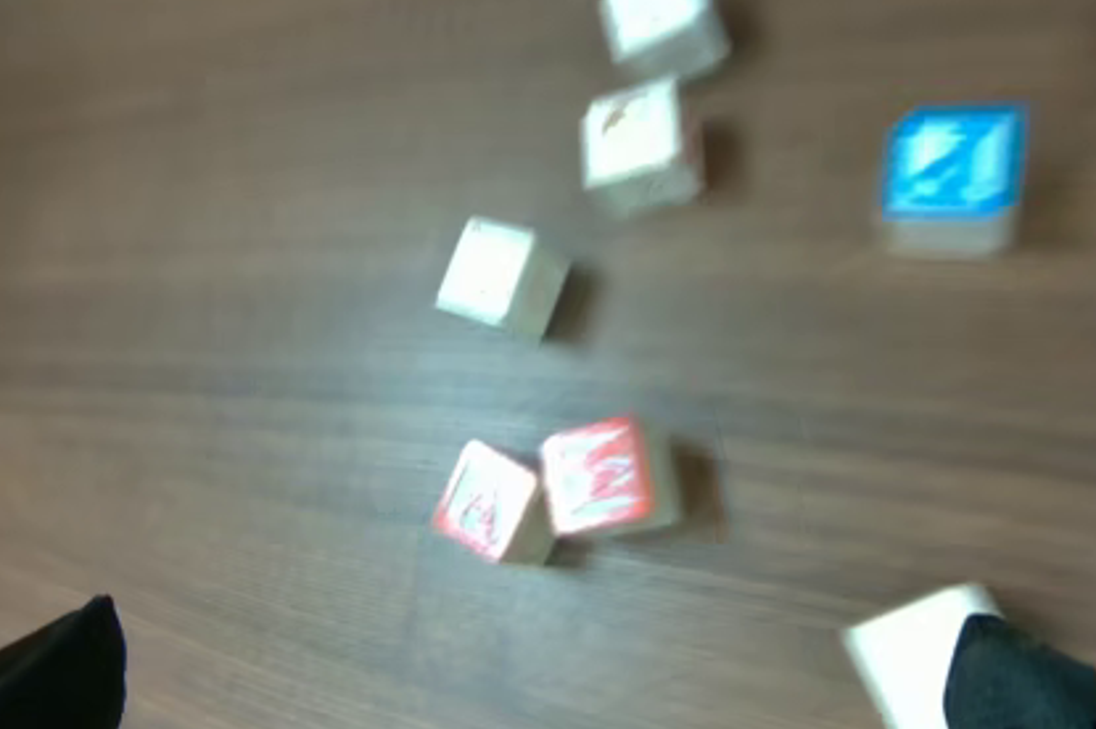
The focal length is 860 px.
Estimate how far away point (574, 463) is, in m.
0.258
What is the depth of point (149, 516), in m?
0.375
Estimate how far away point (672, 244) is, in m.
0.295
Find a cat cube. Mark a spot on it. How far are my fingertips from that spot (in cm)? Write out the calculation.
Where the fingertips would meet: at (533, 656), depth ≈ 9.5 cm
Cat cube: at (664, 30), depth ≈ 28.3 cm
Ahead = object depth - fingertip depth = 28.3 - 9.5 = 18.8 cm
Right of the fingertips ≈ 4.3 cm
Down from the fingertips ≈ -13.8 cm
Total distance = √(ahead² + right² + down²) = √(18.8² + 4.3² + (-13.8)²) = 23.7 cm
